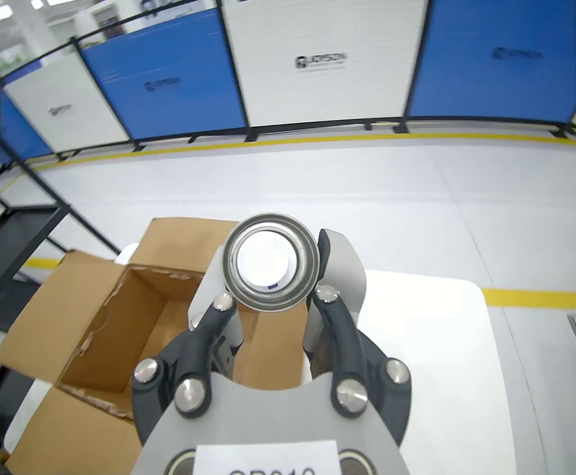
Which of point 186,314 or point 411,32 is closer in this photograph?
point 186,314

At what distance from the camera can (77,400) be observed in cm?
28.3

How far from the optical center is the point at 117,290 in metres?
0.40

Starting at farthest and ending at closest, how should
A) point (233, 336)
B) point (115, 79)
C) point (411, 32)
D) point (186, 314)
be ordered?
point (115, 79)
point (411, 32)
point (186, 314)
point (233, 336)

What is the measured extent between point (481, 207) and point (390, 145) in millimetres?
853

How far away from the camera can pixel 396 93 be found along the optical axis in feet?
5.94

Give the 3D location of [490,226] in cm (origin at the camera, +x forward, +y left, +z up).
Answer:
(118.9, -121.5, 6.0)

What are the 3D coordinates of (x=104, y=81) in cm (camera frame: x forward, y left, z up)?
(191.7, 171.6, 150.5)

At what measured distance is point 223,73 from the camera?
182.8cm

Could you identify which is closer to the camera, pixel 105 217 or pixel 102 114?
pixel 105 217

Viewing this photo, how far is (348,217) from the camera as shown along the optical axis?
1.37 metres

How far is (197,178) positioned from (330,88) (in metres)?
1.43

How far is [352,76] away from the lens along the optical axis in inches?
69.39

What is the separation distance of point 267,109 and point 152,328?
2163 mm

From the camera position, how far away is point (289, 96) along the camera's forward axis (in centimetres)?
196.2

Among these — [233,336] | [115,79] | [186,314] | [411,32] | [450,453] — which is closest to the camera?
[233,336]

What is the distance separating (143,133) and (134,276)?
258.7cm

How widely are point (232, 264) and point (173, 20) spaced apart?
2.39m

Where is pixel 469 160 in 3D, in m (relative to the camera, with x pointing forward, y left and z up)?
(1.582, -1.452, 0.593)

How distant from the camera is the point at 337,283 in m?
0.10

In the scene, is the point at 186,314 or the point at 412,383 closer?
the point at 412,383

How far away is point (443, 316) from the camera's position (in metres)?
0.42

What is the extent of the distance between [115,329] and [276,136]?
2121 millimetres
